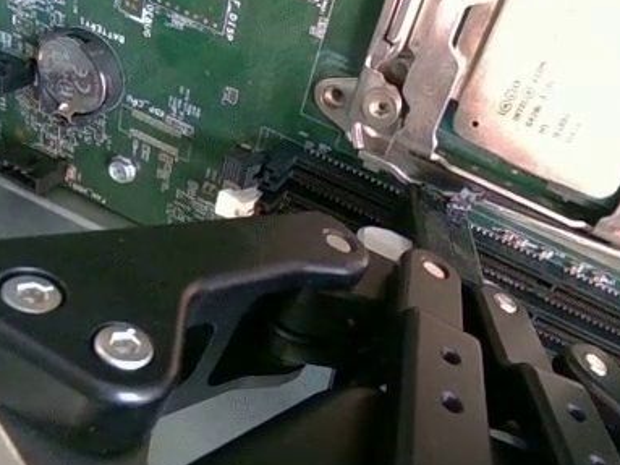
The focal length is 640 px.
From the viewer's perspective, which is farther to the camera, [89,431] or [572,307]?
[572,307]

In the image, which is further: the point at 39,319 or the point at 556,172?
the point at 556,172

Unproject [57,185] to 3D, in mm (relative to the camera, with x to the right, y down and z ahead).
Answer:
(-75, -14, 202)

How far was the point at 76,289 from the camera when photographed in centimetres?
8.0

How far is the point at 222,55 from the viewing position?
0.525ft

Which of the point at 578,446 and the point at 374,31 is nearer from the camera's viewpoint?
the point at 578,446

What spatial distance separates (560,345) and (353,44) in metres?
0.090

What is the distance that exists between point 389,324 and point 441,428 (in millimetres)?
29

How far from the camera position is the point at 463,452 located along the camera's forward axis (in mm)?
72

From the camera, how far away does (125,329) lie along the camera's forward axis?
7.7 cm

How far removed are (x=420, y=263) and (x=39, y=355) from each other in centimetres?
6.9

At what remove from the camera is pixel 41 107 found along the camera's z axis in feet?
0.624

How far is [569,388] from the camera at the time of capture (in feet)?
0.316

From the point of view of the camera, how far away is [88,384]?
69 millimetres

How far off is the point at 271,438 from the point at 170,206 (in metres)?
0.124

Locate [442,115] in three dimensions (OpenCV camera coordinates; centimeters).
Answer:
(2.9, -2.5, 13.9)

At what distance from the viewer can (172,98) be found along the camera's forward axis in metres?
0.171
